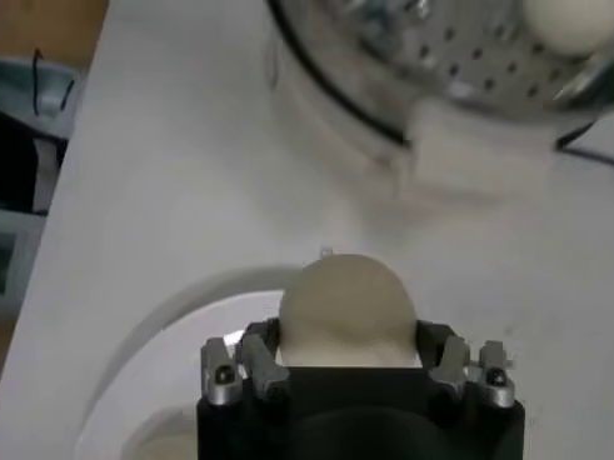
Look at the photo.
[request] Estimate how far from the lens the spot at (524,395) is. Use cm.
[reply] 38.7
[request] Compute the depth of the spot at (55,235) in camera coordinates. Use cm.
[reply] 37.6
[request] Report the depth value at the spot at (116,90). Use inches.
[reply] 16.3
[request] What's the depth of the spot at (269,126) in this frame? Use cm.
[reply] 42.1
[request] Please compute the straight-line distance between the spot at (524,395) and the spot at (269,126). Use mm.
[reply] 368
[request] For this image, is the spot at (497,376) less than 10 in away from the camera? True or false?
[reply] True.
